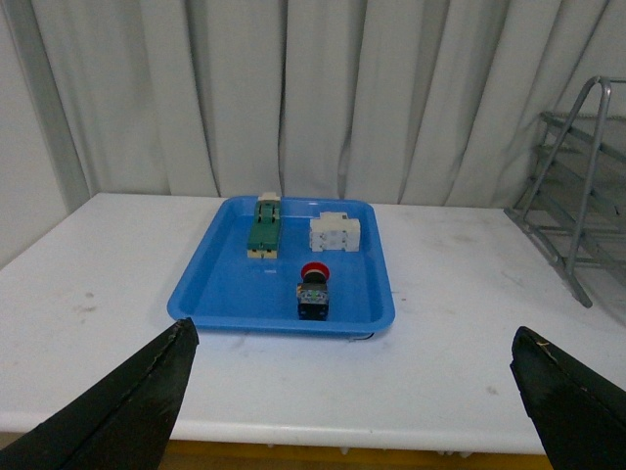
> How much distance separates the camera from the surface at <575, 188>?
About 58.4 cm.
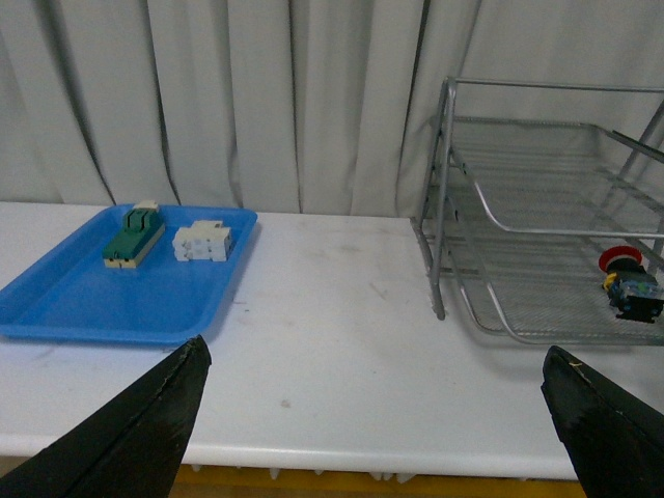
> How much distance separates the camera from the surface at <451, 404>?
About 40.8 cm.
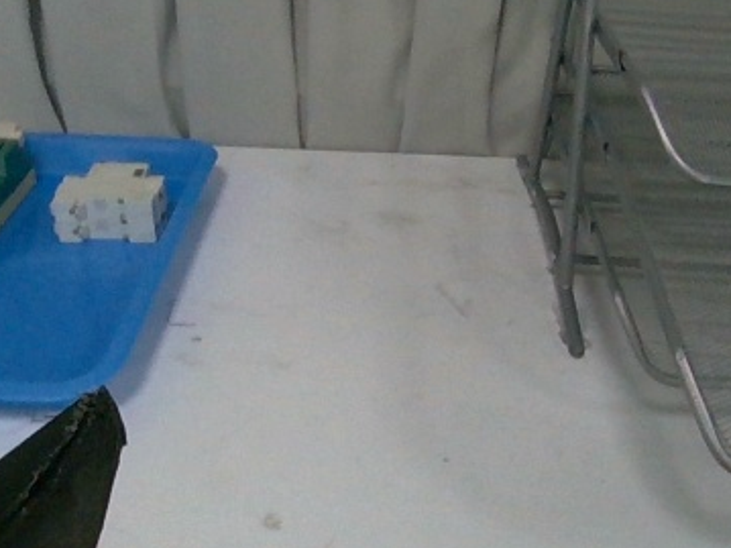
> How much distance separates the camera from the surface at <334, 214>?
About 65.9 cm.
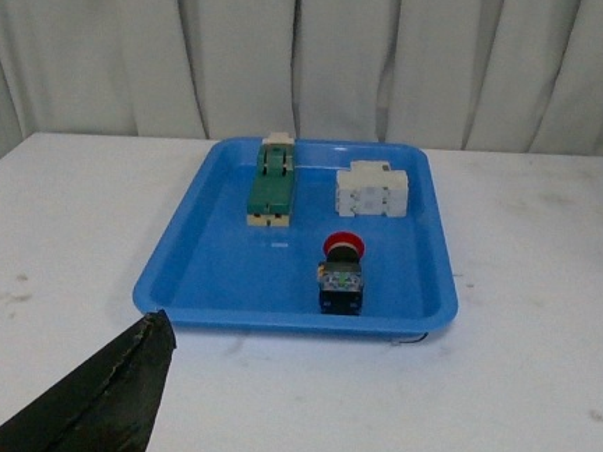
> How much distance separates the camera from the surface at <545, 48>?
About 63.1 cm.
